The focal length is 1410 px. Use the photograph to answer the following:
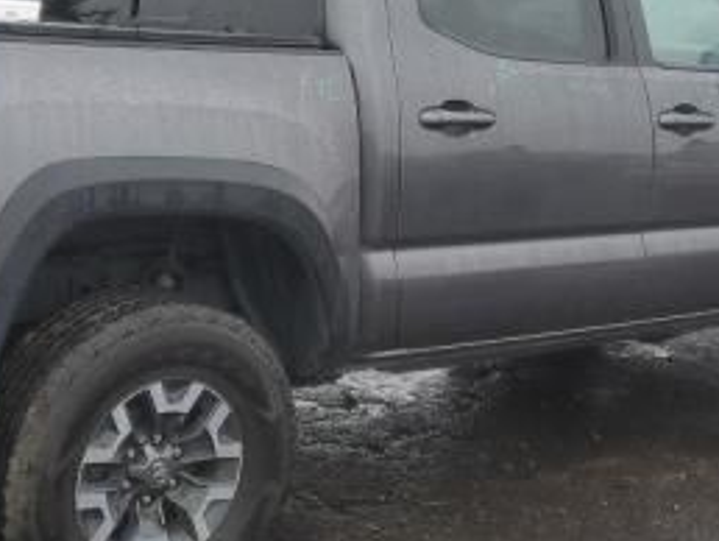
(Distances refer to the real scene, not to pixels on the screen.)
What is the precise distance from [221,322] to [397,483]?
141 centimetres

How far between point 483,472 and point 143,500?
1694mm

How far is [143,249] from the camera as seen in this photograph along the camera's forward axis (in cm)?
364

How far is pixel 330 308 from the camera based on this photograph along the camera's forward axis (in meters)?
3.72

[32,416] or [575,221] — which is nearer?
[32,416]

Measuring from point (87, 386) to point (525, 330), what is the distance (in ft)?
5.06

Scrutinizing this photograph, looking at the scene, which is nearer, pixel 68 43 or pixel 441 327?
pixel 68 43

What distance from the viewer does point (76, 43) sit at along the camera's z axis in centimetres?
318

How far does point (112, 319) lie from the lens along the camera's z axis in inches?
129

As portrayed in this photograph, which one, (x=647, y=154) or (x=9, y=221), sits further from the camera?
(x=647, y=154)

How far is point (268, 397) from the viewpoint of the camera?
3.51m

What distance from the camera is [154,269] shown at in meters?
3.68

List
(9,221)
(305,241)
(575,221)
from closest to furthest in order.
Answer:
(9,221), (305,241), (575,221)

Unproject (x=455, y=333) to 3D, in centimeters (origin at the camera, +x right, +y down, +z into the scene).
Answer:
(27, 18, 405)

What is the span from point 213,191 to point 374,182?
1.73 ft

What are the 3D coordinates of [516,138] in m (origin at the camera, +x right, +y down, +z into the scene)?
(0.44, -0.38, 4.07)

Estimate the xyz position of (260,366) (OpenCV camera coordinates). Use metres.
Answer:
(-0.24, 0.24, 3.48)

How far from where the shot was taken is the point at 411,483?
4.65 meters

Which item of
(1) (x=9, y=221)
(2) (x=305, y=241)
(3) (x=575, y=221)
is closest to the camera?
(1) (x=9, y=221)

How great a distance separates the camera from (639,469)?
4.91 metres

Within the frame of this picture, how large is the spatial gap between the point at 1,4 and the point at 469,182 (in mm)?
5462

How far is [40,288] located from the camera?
11.5ft

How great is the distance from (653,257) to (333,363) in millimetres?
1256
